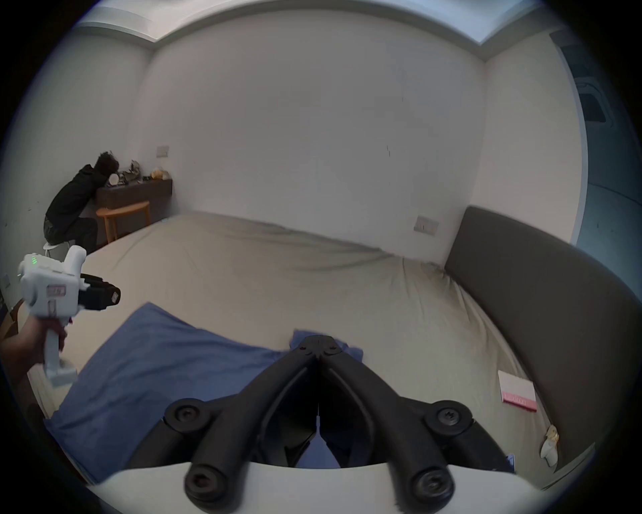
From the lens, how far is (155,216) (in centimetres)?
133.6

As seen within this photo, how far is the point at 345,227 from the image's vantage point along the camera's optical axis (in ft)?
4.049

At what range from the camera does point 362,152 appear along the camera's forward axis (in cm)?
103.7

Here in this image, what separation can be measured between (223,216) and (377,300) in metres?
1.177

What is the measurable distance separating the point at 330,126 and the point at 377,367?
122.8 centimetres

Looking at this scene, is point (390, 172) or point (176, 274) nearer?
point (176, 274)

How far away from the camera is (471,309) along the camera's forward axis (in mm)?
737

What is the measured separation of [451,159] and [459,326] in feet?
3.437

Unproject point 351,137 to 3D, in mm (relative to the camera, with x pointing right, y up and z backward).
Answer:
(188, 735, -1008)

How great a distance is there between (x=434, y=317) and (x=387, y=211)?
2.425 feet

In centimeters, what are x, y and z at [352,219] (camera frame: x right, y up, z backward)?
(20.4, 24.5, -121.0)

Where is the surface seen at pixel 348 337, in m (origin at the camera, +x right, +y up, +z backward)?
(0.077, -0.224, -0.502)

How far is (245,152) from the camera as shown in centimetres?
109.2

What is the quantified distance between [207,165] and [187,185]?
0.854ft

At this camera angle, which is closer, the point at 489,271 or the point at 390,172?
the point at 489,271

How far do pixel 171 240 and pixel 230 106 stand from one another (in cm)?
99.9

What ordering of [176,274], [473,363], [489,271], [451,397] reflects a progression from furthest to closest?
[489,271] > [176,274] > [473,363] > [451,397]

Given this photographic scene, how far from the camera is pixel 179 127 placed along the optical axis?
1.013 metres

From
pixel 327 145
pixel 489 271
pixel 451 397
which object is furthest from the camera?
pixel 327 145

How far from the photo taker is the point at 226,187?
119.7cm

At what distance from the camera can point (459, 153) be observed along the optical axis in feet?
3.083

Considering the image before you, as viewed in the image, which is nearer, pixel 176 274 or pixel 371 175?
pixel 176 274

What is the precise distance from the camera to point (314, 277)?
2.504 feet
